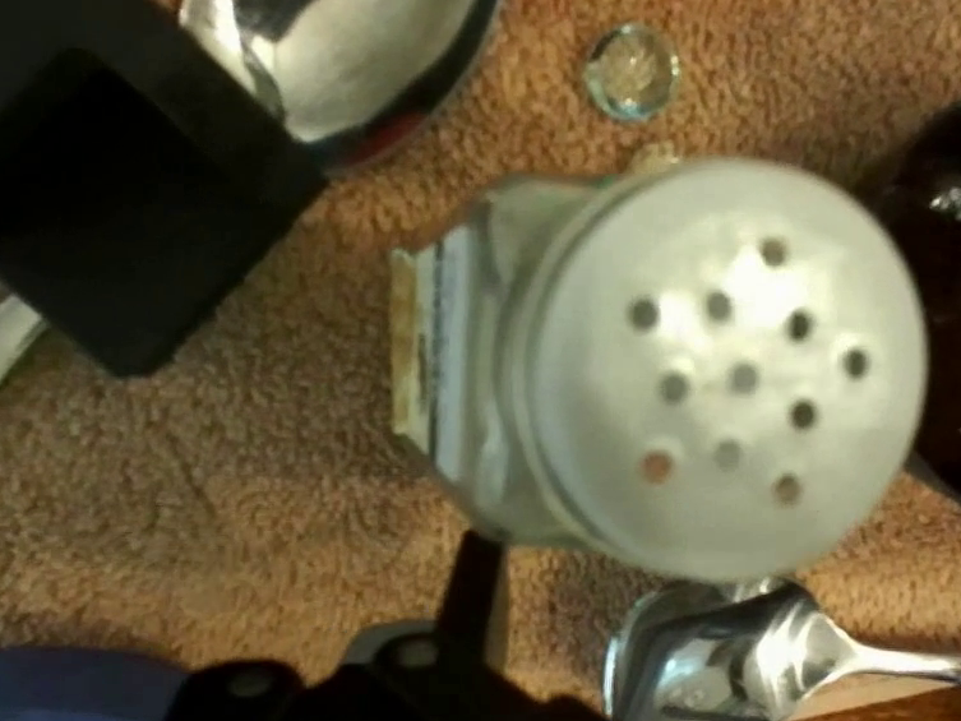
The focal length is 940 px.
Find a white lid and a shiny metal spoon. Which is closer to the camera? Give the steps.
White lid: pixel (721, 359), depth ≈ 8.6 cm
Shiny metal spoon: pixel (721, 655), depth ≈ 18.7 cm
Comparison: 8.6 < 18.7
Closer: white lid
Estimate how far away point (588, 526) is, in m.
0.09
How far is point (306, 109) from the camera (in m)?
0.15
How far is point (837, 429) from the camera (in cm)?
9.1
